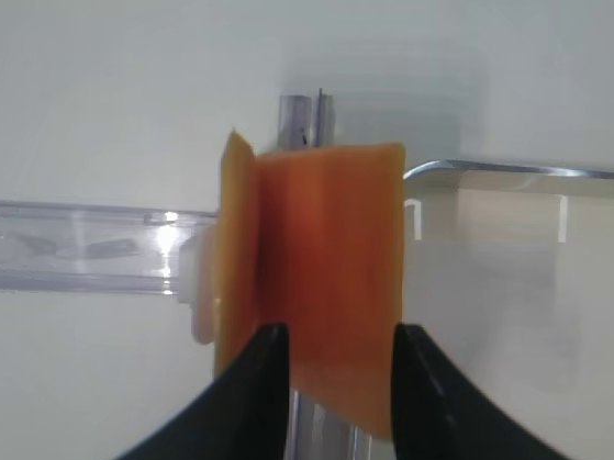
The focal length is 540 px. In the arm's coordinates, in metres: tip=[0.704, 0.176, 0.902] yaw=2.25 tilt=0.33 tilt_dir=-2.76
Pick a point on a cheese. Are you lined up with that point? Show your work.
Cheese: pixel (335, 268)
Spot straight below the gripper: (327, 306)
Gap right in the picture ≈ 0.002 m
Gap up in the picture ≈ 0.012 m
Picture right, in the arm's axes = (cos(yaw), sin(yaw)) = (cos(2.25), sin(2.25)) = (-0.628, 0.778)
Picture up, in the arm's axes = (-sin(yaw), cos(yaw)) = (-0.778, -0.628)
Move = gap right × picture right + gap up × picture up = 0.002 × (-0.628, 0.778) + 0.012 × (-0.778, -0.628) = (-0.011, -0.006) m
Goal = tip + move = (0.704, 0.176) + (-0.011, -0.006) = (0.693, 0.170) m
Distance to move = √((-0.011)² + (-0.006)²) = 0.013 m
Lined up (within 0.02 m)? 0.013 < 0.02, so yes
